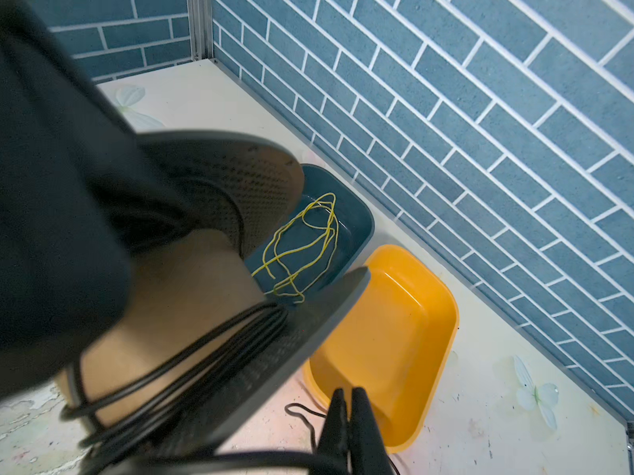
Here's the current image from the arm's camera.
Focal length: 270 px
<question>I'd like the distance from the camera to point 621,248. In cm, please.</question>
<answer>34.3 centimeters</answer>
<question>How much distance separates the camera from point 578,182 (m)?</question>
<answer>0.340 meters</answer>
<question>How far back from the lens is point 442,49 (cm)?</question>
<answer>37.1 centimeters</answer>
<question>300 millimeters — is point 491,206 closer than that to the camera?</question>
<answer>no</answer>
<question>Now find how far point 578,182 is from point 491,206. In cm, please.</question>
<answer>11.6 centimeters</answer>
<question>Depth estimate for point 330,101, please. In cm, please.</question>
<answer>53.3 centimeters</answer>
